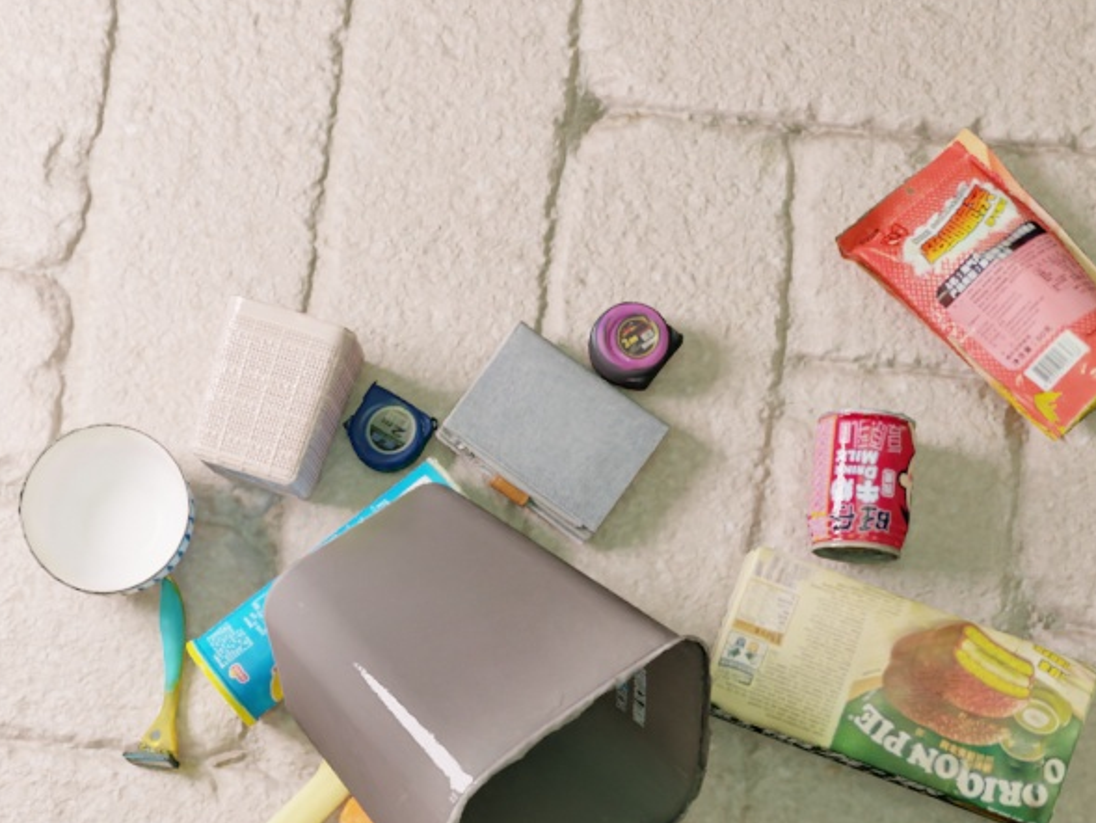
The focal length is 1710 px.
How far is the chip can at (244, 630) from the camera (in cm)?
115.5
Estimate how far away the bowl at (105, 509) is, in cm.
117.1
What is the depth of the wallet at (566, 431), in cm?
117.6
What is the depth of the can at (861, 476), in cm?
114.6
